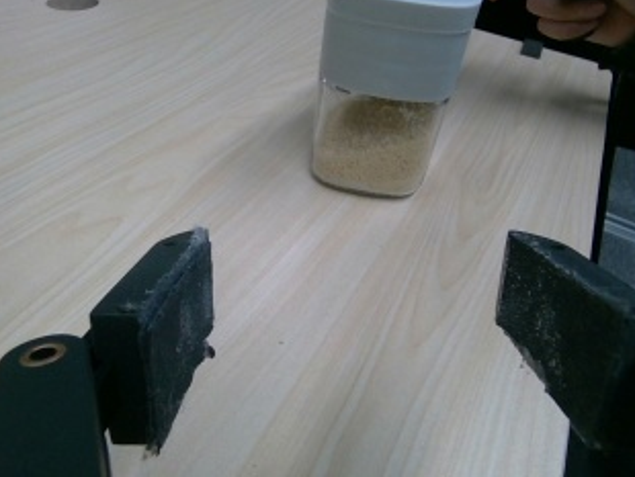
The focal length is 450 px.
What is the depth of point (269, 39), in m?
0.429
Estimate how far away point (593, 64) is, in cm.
47.1
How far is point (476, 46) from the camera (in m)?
0.471
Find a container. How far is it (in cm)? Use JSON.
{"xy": [398, 27], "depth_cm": 20.4}
